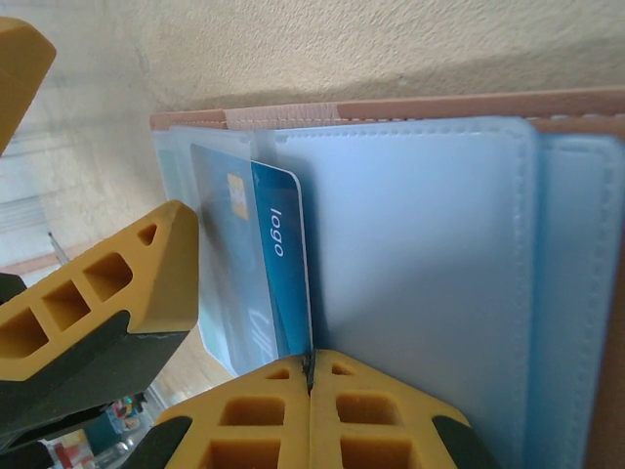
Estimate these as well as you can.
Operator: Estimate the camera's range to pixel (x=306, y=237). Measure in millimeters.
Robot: 90 mm
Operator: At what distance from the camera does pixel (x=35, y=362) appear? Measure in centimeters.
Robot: 8.9 cm
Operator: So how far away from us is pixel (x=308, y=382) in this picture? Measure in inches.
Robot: 3.0 in
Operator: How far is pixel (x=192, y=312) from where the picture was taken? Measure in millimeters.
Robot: 120 mm
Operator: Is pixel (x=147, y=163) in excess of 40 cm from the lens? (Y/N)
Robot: N
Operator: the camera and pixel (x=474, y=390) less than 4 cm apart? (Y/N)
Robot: N
